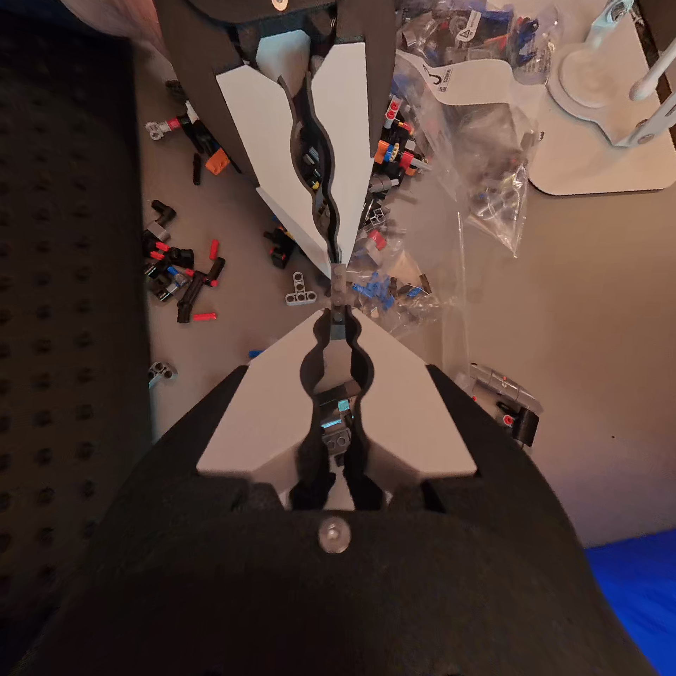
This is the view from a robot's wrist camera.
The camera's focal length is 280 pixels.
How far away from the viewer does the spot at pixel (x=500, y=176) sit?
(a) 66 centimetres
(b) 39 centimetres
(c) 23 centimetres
c
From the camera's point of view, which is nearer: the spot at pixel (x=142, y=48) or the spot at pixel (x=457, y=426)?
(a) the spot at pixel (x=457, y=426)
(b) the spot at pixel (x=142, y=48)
a
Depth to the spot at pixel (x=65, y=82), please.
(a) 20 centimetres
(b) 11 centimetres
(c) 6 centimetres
a
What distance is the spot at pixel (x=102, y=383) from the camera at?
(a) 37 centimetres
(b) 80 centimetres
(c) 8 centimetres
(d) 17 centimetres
d
